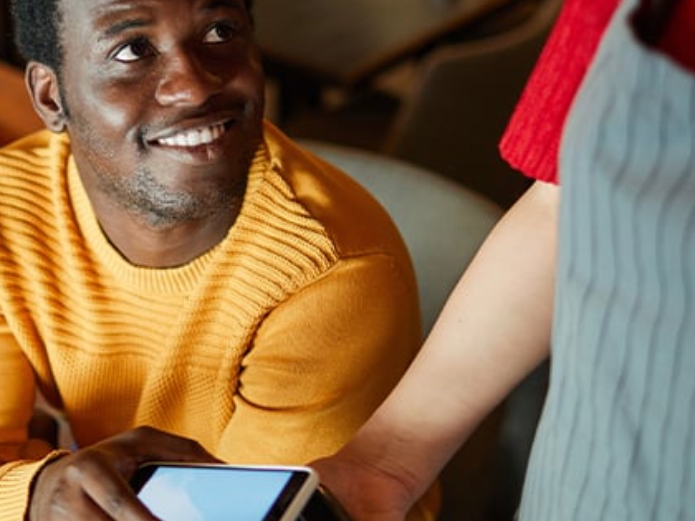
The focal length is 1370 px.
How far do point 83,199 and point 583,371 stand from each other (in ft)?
2.13

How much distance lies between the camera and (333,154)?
5.43 ft

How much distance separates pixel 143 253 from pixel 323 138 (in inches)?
61.2

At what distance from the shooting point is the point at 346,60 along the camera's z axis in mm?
2451

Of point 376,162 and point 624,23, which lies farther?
point 376,162

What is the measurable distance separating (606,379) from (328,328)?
497mm

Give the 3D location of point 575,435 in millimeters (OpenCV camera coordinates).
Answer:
(133, 103, 825)

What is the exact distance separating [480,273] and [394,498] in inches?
7.0

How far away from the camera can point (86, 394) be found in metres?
1.33

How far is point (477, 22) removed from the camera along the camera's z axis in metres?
2.81

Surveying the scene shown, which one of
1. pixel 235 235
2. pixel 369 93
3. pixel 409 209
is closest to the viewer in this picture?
pixel 235 235

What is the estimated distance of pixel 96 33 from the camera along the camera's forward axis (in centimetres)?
120

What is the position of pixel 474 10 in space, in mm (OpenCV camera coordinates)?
(240, -480, 2693)

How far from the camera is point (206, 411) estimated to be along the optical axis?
1324 millimetres

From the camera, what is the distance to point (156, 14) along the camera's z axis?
1.18 metres

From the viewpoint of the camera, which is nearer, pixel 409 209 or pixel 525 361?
pixel 525 361

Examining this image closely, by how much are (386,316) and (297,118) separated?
5.48 ft

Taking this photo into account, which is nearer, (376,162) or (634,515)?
(634,515)

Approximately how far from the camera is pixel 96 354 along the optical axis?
1.30 meters

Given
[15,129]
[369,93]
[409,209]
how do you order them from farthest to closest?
[369,93], [15,129], [409,209]

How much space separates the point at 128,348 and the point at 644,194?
676 mm

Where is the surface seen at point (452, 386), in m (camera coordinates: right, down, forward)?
(0.07, 0.09, 1.00)

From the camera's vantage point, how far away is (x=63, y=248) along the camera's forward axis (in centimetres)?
130
